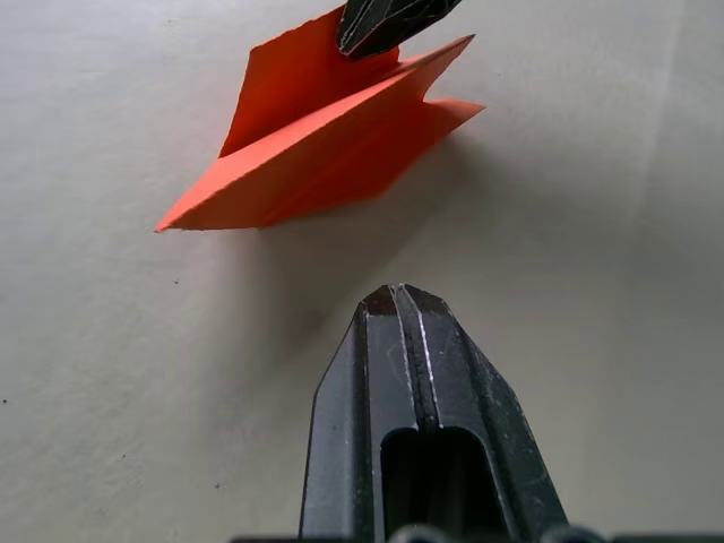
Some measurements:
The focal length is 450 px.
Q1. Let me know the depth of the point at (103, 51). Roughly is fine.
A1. 0.19 metres.

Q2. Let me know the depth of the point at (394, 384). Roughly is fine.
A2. 0.06 metres.

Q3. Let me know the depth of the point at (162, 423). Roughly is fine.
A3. 0.11 metres.

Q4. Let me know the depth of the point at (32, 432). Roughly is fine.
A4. 0.11 metres.

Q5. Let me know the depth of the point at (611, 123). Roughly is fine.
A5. 0.24 metres.

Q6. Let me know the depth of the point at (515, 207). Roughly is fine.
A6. 0.18 metres.

